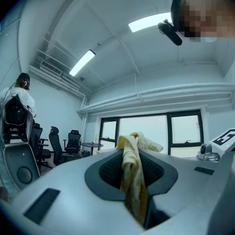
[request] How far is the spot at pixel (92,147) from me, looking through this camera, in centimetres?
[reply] Around 223.6cm
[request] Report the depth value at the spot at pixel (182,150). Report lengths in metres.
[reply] Around 1.319m
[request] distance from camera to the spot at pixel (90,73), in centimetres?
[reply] Around 273.4cm
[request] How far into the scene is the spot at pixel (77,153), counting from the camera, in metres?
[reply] Around 3.144m
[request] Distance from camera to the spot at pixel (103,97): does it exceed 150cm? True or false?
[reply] True
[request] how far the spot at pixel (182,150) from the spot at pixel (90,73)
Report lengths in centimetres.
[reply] Around 444.3cm
